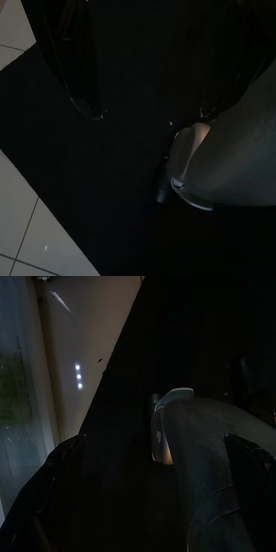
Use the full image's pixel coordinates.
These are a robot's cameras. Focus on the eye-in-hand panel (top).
Prompt: Camera-to-black mat near column 64, row 173 range (cm)? Answer in JSON.
Response: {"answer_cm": 60.8}

Prompt: The point at column 139, row 68: less than 120 cm from camera? Answer in JSON.
Response: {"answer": true}

Prompt: What's the depth of the point at column 20, row 240 in this frame (cm)? Answer in JSON.
Response: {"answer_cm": 57.8}

Prompt: Distance from the black mat near column 64, row 173 to the point at column 20, row 240 (cm)? Answer in JSON.
Response: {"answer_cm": 20.4}

